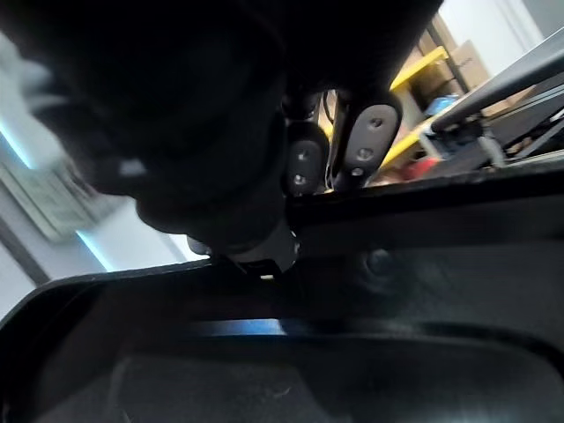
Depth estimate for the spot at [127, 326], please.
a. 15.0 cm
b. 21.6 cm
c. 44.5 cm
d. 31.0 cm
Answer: a. 15.0 cm
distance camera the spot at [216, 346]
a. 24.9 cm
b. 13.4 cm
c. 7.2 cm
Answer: b. 13.4 cm
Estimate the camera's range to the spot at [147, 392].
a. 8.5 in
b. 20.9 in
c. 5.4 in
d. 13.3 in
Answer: c. 5.4 in
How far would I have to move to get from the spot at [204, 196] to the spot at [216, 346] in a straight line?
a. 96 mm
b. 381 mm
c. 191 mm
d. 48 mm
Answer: a. 96 mm
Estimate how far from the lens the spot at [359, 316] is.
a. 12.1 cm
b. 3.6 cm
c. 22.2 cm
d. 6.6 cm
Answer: a. 12.1 cm
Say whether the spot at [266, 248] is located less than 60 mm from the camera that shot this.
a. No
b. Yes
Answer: a. No
